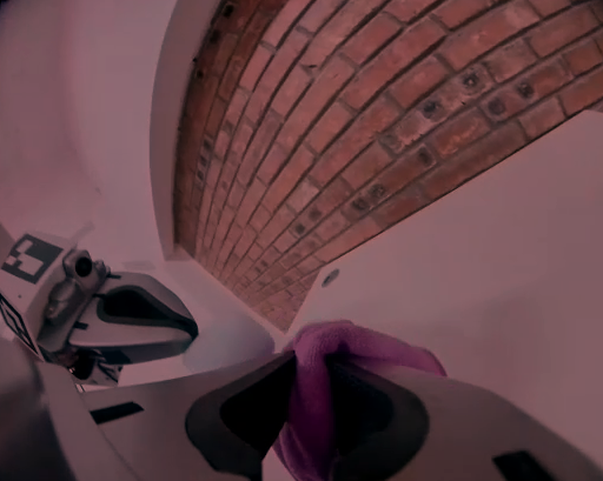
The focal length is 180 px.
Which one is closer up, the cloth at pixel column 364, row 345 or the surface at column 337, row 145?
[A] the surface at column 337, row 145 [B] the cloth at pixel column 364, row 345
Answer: B
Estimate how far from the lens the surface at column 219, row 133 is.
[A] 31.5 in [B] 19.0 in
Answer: B
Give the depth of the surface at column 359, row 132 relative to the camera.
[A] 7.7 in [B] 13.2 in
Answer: B
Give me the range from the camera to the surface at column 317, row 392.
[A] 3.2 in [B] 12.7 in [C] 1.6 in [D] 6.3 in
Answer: A
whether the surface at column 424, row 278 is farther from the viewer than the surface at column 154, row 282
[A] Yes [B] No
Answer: A
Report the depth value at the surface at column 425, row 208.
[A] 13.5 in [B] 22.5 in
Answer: A
